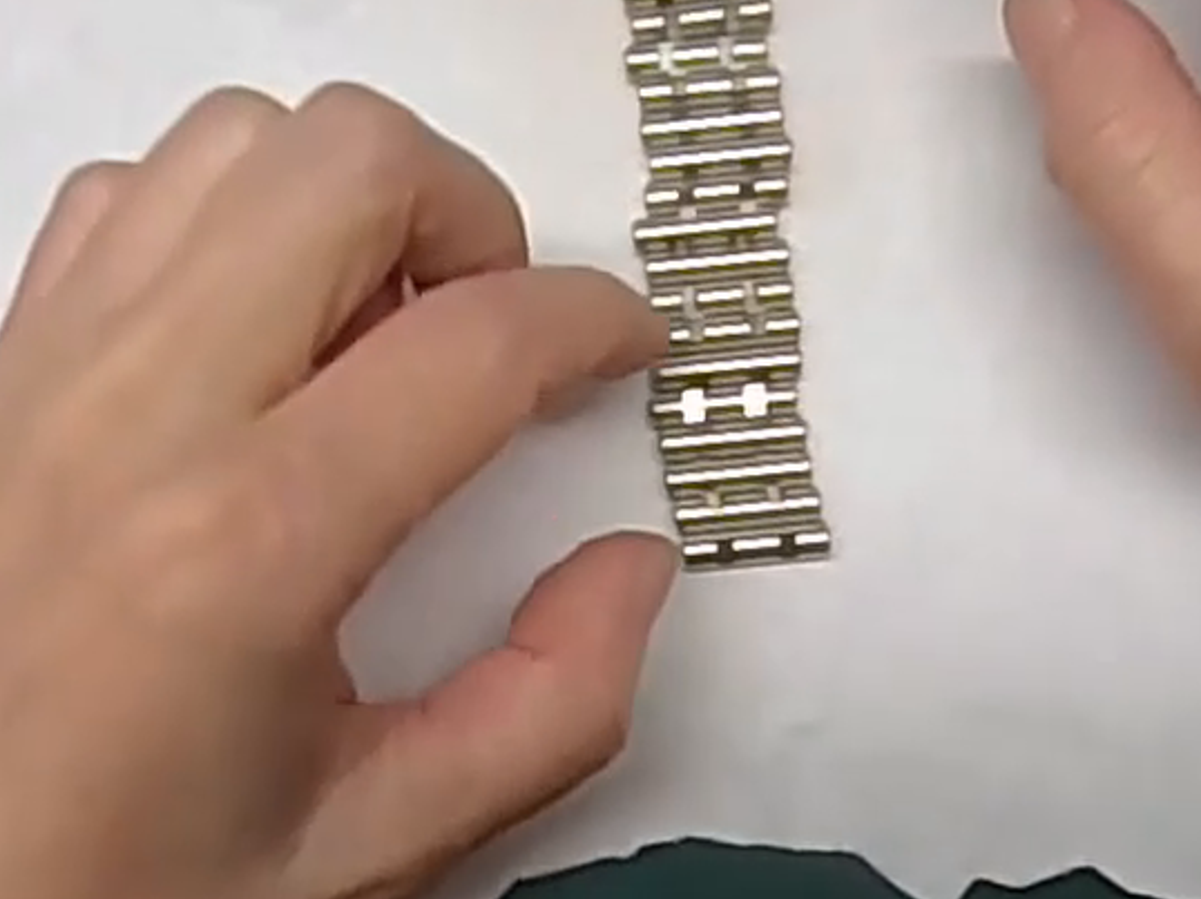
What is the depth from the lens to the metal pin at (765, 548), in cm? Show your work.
Edge pixels: (681, 556), (831, 544)
True span across the line of sight ≈ 2.1 cm
Span in pixels = sqrt((831 - 681)^2 + (556 - 544)^2) = 150 px
Focal length ≈ 1610 px
Depth = focal length * true span / span in pixels = 1610 * 2.1 / 150 = 22.5 cm
